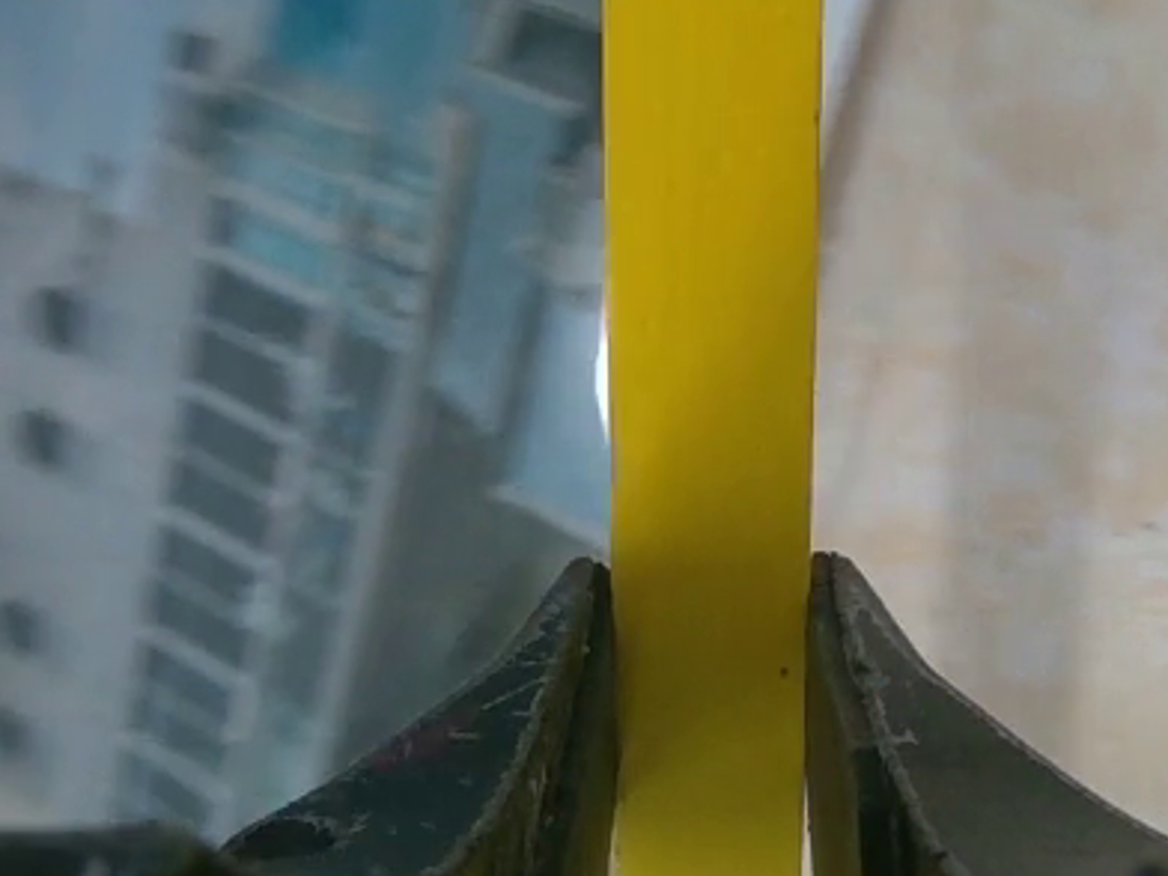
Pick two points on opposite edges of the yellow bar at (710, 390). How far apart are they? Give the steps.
True span ~ 1.9 cm
Endpoints: (609, 390), (814, 390)
Span in pixels = 814 - 609 = 205 px
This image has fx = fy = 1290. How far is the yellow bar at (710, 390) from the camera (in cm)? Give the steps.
Depth = focal length * true span / span in pixels = 1290 * 1.9 / 205 = 12.0 cm
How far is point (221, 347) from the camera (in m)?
0.312
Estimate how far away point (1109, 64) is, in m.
0.230
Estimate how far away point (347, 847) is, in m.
0.070
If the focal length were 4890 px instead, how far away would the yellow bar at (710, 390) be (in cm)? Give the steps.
Depth = focal length * true span / span in pixels = 4890 * 1.9 / 205 = 45.3 cm
